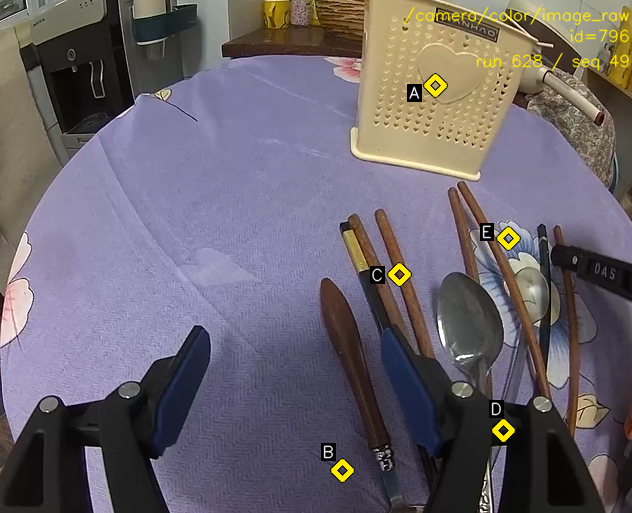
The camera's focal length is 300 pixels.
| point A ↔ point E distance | 136mm |
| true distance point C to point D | 126mm |
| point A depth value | 196mm |
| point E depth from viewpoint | 213mm |
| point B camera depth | 111mm |
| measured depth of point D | 58mm |
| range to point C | 179mm |
